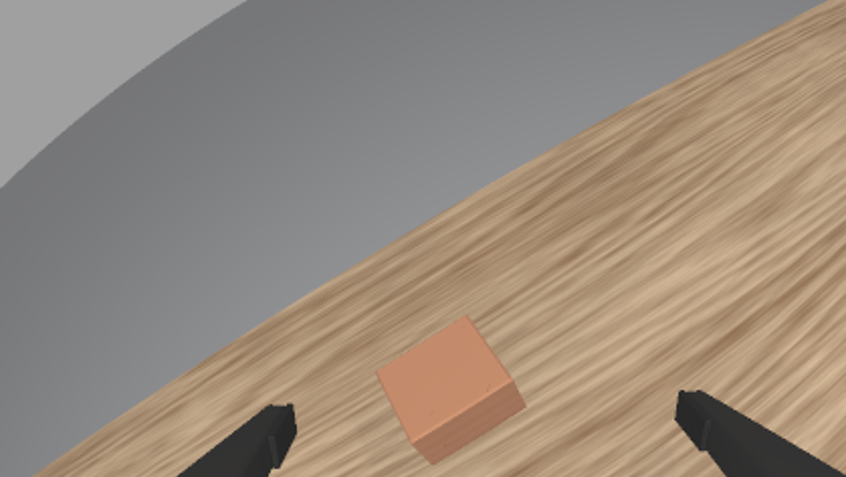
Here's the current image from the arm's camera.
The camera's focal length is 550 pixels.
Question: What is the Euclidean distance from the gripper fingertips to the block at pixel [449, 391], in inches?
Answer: My estimate: 0.9 in.

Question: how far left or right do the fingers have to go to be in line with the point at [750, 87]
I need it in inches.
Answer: Probably 5.2 in to the right.

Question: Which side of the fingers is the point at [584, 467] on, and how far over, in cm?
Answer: 2.9 cm to the right or so.

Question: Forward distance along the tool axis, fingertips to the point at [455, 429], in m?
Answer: It's 0.017 m.

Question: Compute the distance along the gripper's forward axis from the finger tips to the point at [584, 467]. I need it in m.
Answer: Approximately 0.008 m.

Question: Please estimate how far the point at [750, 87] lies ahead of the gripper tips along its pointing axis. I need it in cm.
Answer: Roughly 11.2 cm ahead of the tips.

